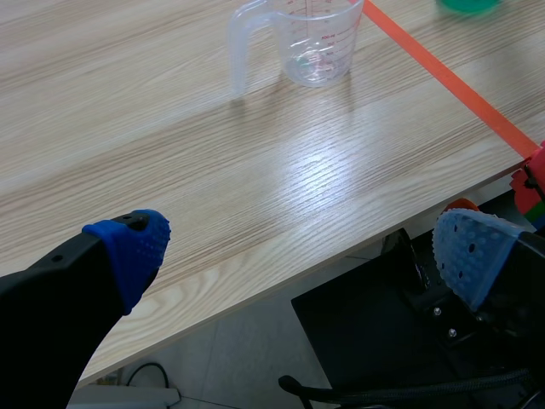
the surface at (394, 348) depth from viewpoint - 44.0 centimeters.
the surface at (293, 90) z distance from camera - 35.4 centimeters.
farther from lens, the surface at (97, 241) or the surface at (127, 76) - The surface at (127, 76).
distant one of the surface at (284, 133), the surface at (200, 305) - The surface at (284, 133).
